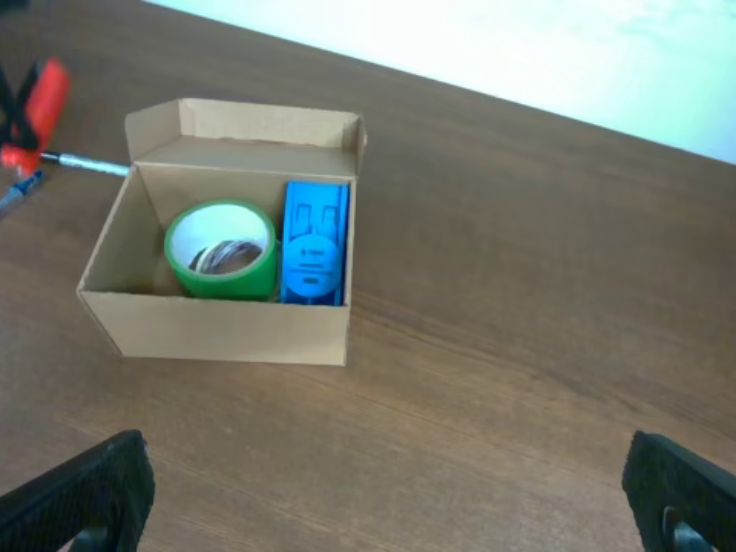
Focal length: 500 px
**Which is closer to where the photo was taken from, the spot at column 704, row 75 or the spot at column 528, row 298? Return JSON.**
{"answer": "spot at column 528, row 298"}

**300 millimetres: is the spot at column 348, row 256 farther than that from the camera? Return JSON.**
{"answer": true}

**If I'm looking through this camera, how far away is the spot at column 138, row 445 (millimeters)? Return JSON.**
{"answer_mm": 94}

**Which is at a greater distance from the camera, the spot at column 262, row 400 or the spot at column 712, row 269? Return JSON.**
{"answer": "spot at column 712, row 269"}

